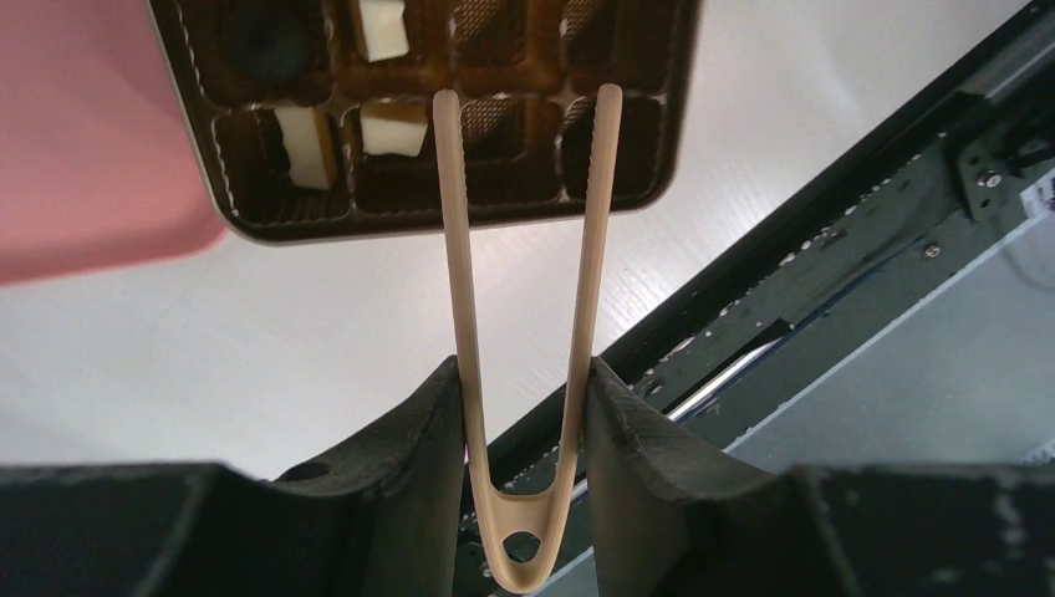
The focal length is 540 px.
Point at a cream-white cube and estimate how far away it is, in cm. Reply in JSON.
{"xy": [382, 42], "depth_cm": 19.4}
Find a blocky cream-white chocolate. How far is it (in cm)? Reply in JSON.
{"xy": [393, 121], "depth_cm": 21.5}
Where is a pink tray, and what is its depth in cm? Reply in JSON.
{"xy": [103, 199], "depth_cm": 22.9}
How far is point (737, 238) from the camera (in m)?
0.327
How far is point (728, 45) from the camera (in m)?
0.263
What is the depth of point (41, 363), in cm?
26.1
